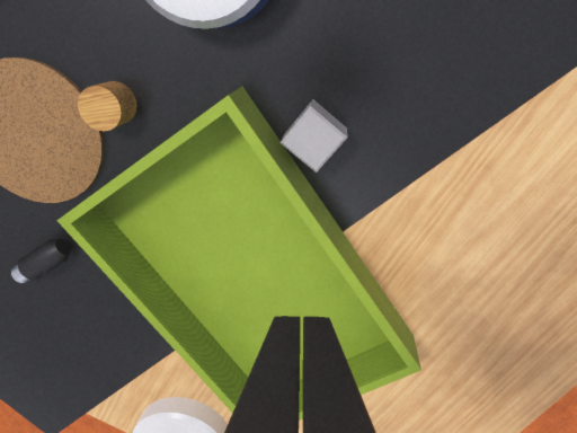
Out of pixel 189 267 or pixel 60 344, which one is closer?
pixel 189 267

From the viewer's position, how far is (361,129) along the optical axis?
0.28 meters

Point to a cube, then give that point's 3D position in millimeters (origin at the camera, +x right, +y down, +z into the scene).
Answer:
(314,135), at (16, -48, 262)

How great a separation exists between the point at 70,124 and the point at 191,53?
9.9 centimetres

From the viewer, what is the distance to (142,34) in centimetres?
27.7

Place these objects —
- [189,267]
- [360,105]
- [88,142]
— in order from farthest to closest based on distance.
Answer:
[189,267], [88,142], [360,105]

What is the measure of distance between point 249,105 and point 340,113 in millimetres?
59

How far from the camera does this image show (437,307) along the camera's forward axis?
0.33m

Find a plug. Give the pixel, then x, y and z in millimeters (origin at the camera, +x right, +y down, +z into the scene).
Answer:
(42,261), at (-185, 33, 330)

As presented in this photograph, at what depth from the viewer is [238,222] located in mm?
319

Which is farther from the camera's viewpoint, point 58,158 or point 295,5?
point 58,158

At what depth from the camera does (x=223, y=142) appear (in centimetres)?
29.6

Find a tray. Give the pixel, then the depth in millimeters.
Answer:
(237, 253), 329 millimeters

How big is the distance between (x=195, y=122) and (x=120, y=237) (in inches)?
4.85

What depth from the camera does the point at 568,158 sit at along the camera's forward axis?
279 mm

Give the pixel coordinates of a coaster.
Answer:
(44, 134)

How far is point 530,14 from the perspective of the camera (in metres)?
0.25

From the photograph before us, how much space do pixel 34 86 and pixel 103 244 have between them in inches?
4.50

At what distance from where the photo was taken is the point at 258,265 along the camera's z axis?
0.33 metres

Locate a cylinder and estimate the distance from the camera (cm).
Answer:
[107, 105], 27.4 cm

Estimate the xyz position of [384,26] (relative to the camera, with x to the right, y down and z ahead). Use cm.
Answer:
(5.7, -11.2, 26.0)

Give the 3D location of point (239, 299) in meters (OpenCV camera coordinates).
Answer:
(-0.039, 0.065, 0.346)
